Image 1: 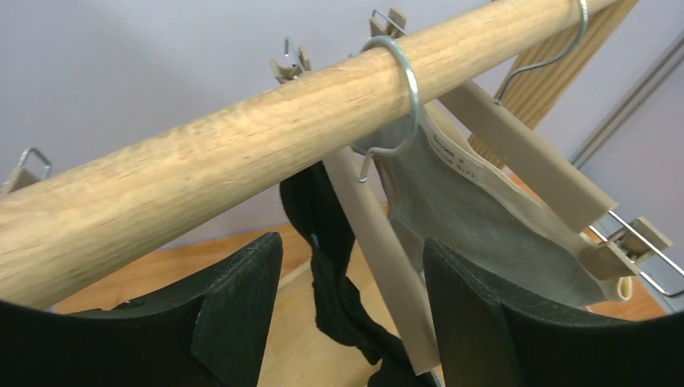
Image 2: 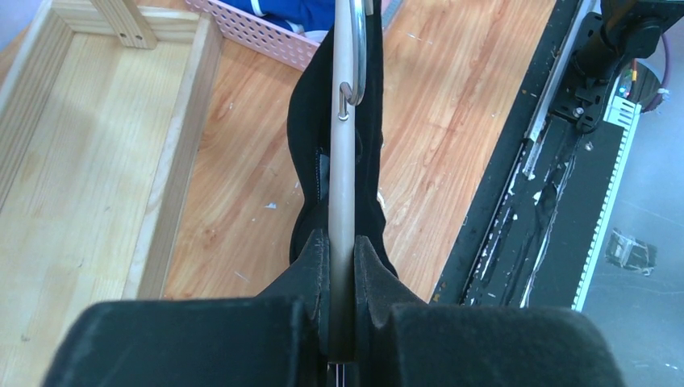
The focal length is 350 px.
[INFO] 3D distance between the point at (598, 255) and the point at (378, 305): 46 cm
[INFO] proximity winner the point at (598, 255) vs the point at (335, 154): the point at (335, 154)
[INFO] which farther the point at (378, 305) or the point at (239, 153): the point at (239, 153)
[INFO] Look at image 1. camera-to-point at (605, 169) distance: 85 cm
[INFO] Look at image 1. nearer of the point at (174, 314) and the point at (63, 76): the point at (174, 314)
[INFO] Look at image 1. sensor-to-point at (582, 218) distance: 20 cm
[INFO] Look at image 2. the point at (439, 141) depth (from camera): 47 cm
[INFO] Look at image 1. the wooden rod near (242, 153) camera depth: 10 cm
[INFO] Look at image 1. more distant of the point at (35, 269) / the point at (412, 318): the point at (412, 318)
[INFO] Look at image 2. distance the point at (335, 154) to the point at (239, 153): 36 cm
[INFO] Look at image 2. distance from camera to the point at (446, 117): 48 cm
